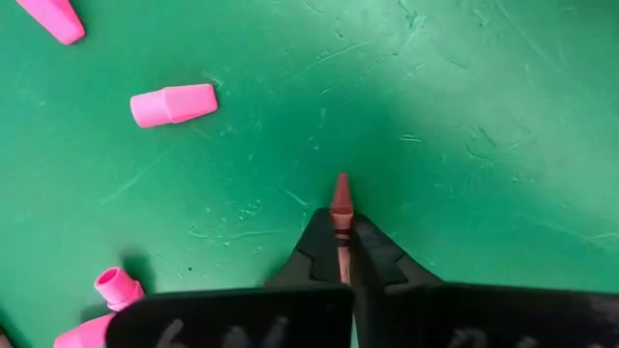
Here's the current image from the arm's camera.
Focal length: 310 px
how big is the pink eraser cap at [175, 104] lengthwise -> ~2.7 cm.
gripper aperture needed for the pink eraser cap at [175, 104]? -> ~1.1 cm.
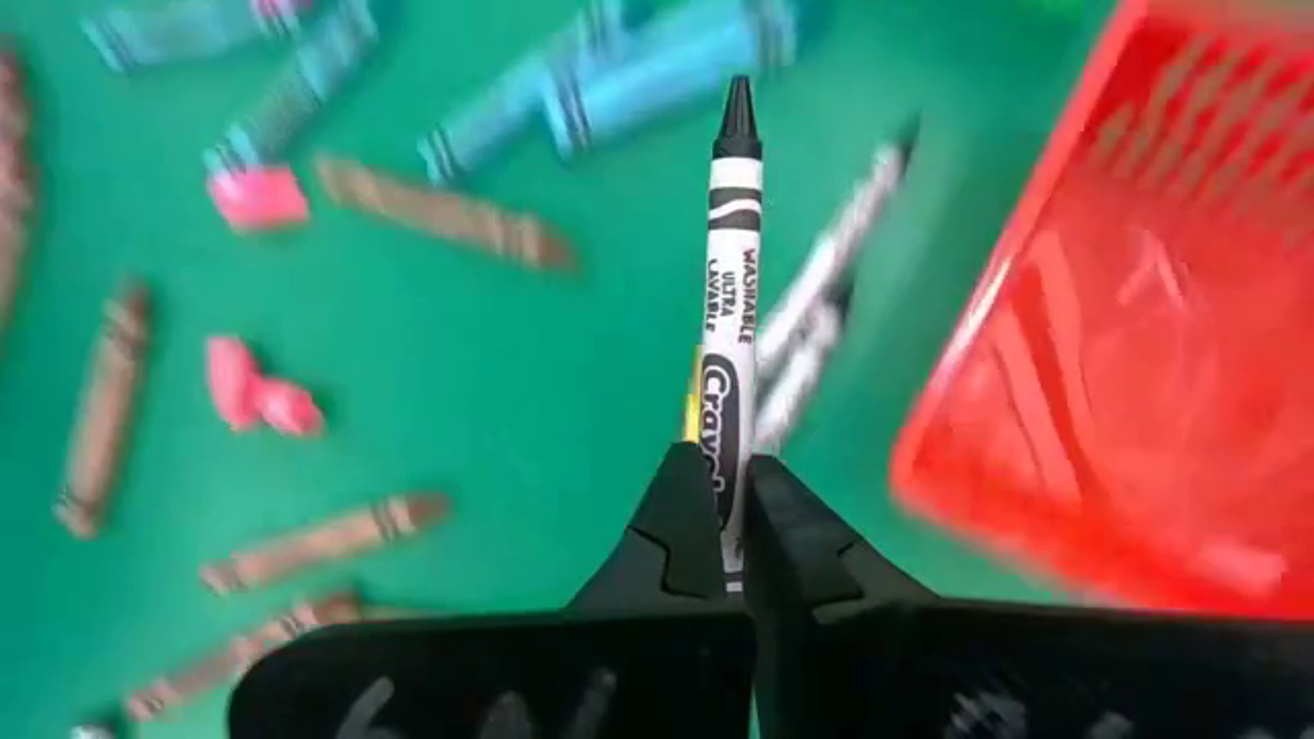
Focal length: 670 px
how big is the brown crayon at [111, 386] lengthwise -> ~9.1 cm.
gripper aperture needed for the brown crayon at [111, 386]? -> ~1.7 cm.
